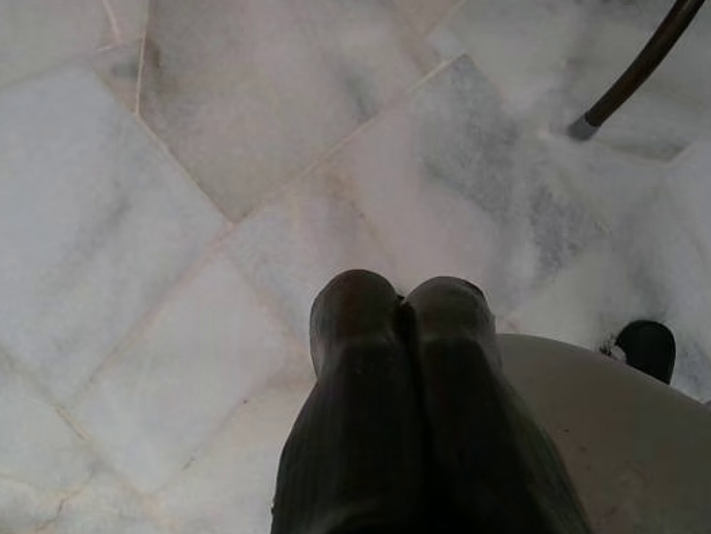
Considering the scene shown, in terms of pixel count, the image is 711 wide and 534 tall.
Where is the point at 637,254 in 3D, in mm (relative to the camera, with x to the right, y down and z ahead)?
(328, -15, 643)

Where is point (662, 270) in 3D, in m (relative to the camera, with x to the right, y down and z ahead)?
(0.359, 0.004, 0.643)

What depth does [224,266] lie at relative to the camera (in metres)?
0.631

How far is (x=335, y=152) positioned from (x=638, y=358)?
0.416 m

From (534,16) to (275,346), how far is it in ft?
1.600

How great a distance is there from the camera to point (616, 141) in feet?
2.127

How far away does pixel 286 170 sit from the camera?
63.9 centimetres

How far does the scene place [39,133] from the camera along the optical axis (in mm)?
636

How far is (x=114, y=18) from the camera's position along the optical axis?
2.110 ft

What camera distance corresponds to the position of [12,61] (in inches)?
25.17

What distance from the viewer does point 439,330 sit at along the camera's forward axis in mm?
73

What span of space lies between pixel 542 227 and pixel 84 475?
1.963ft

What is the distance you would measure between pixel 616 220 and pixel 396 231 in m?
0.259

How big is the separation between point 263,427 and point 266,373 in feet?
0.203

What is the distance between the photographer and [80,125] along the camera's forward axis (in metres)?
0.637

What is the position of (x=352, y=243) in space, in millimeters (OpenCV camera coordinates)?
(-4, -26, 637)

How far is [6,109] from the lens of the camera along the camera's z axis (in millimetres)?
637

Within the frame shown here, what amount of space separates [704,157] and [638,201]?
0.313 ft
